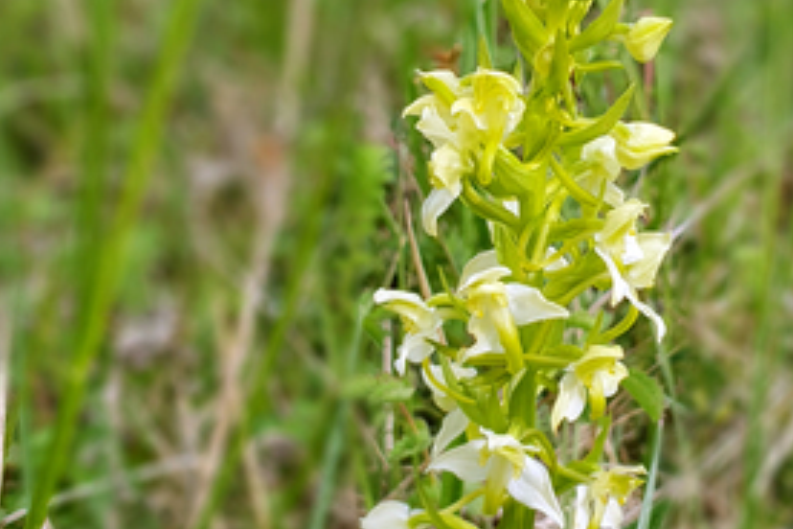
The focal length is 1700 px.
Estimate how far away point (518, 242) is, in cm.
29.6
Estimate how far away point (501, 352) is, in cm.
28.7
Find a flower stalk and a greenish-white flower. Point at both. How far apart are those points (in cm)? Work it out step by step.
Flower stalk: pixel (527, 283), depth ≈ 29.7 cm
Greenish-white flower: pixel (464, 130), depth ≈ 28.7 cm
Gap across the image ≈ 2.7 cm
Depth gap = 29.7 − 28.7 = 1.0 cm
Total distance = √(gap across the image² + depth gap²) = √(2.7² + 1.0²) = 2.9 cm
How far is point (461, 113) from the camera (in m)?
0.29
